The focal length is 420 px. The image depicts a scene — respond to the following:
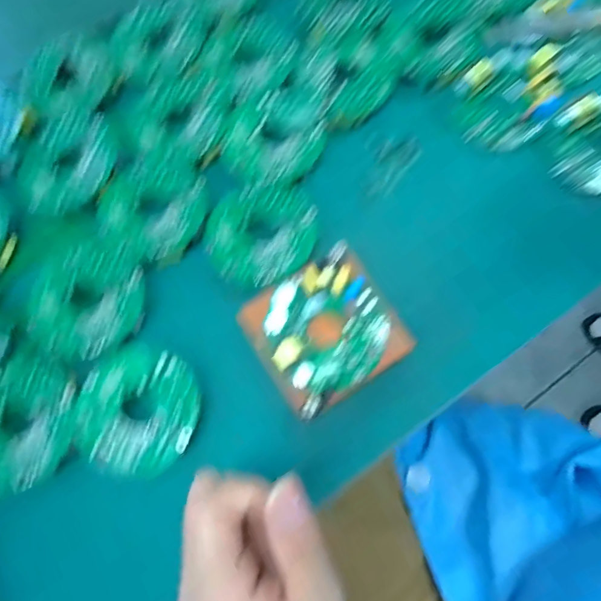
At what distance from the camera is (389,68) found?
0.283 metres

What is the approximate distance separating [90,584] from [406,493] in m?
0.253

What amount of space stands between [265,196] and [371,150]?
0.078m

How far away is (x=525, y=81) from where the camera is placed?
0.278 metres

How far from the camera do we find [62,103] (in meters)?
0.282

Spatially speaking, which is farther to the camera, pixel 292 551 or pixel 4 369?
pixel 4 369

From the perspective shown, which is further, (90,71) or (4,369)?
(90,71)

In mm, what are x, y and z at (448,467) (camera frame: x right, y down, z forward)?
(135, 151, 383)

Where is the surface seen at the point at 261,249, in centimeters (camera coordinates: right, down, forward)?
(-2.3, -3.1, 25.2)

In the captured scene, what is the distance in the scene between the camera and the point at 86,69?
0.286 meters

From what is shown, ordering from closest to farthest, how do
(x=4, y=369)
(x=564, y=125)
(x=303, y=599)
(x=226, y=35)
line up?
(x=303, y=599)
(x=4, y=369)
(x=564, y=125)
(x=226, y=35)

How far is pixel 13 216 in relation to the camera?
0.263 meters

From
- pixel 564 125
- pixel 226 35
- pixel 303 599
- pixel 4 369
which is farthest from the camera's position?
pixel 226 35

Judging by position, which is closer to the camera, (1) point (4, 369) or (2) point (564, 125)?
(1) point (4, 369)

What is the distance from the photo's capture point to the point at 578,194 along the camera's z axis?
0.898 feet

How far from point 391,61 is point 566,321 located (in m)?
0.897

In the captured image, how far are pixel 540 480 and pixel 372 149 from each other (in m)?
0.301

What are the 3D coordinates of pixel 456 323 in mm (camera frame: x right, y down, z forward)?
(99, 14, 268)

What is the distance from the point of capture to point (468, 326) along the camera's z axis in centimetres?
26.6

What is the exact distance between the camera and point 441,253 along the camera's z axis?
0.882 feet

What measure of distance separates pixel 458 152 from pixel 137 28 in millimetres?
236

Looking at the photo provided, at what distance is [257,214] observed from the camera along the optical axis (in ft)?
0.853

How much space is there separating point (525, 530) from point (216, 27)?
440mm
